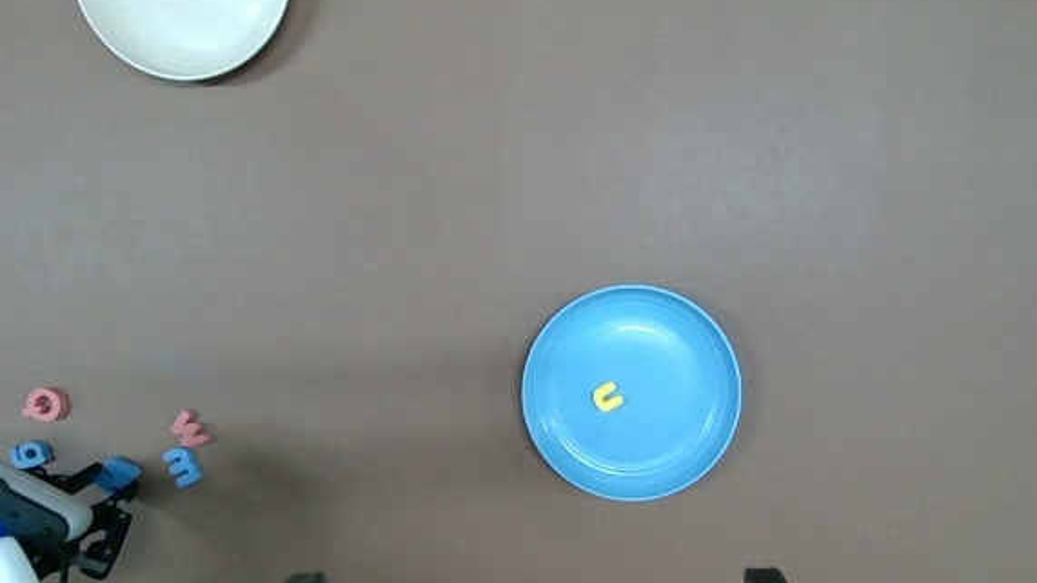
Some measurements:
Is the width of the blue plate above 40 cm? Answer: No.
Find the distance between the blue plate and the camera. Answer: 65.2 cm.
